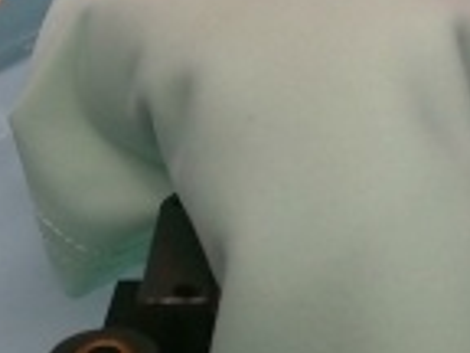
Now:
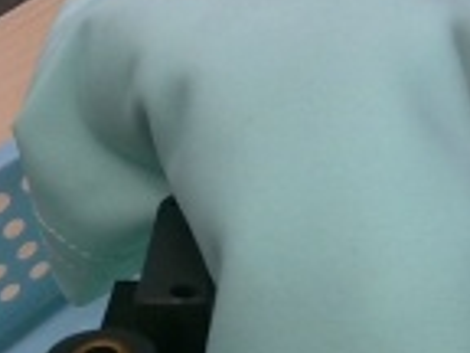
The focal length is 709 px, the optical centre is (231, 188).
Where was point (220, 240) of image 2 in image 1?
moved
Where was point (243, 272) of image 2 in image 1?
moved
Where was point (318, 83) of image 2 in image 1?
moved
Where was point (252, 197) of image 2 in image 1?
moved
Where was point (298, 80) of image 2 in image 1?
moved
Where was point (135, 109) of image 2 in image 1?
moved
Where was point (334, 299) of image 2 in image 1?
moved
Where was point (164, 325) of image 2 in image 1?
on the gripper
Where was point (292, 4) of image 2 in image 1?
moved
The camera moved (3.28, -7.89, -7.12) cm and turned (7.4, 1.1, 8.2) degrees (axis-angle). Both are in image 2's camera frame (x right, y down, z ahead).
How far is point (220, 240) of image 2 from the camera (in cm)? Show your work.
Same point in image 1: it moved, so can't triangulate
Depth ≈ 8.0 cm
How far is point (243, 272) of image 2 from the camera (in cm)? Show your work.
Same point in image 1: it moved, so can't triangulate
Depth ≈ 7.5 cm
